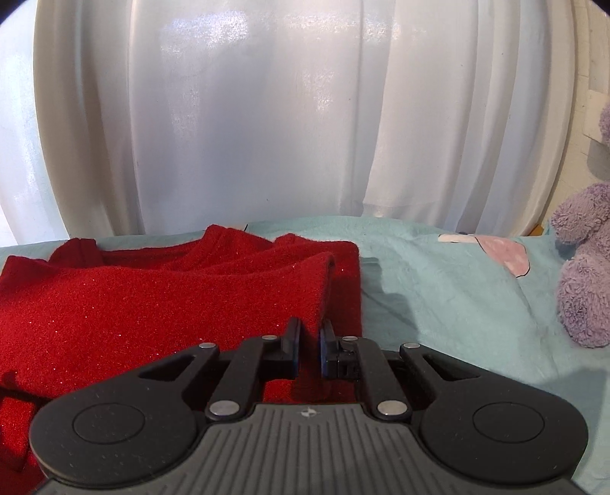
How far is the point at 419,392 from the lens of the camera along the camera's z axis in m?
0.067

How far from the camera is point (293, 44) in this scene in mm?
293

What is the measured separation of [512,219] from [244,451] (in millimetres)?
646

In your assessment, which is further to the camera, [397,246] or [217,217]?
[217,217]

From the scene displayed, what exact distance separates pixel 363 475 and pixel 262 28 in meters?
0.412

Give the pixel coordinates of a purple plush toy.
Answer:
(583, 267)

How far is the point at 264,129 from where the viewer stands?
362 millimetres

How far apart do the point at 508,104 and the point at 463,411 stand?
0.510 meters

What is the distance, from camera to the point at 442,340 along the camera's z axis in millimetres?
219

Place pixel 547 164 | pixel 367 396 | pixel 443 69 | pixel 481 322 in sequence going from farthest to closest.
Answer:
pixel 547 164
pixel 443 69
pixel 481 322
pixel 367 396

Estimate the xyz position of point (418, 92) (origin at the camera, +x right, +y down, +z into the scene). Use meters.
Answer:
(0.153, -0.235, 0.335)

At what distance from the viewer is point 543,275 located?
284mm

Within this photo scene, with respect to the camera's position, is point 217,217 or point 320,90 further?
point 217,217

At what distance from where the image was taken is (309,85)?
0.330m

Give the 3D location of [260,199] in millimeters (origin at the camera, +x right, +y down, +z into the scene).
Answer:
(-76, -91, 427)

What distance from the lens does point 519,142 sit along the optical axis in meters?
0.392

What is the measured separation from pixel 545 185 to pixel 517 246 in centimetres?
23.3

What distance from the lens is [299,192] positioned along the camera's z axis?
42.8 cm
